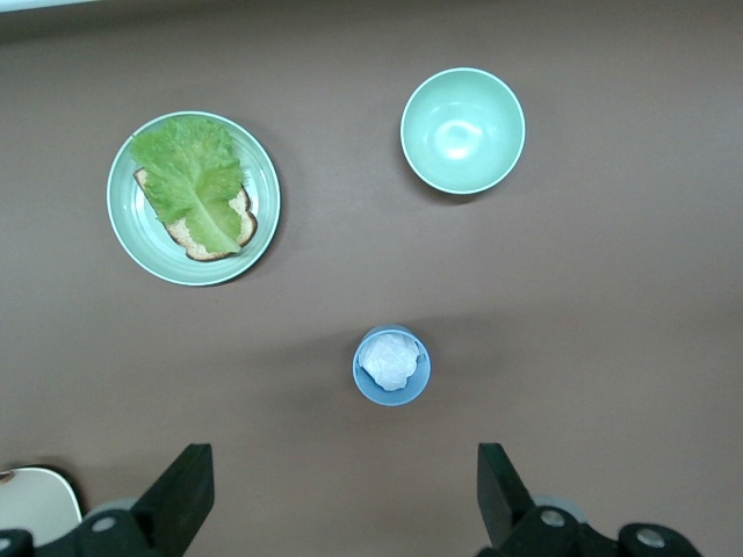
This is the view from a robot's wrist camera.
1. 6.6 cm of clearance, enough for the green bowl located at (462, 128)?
No
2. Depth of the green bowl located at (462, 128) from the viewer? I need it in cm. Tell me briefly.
The camera is 52.5 cm from the green bowl located at (462, 128).
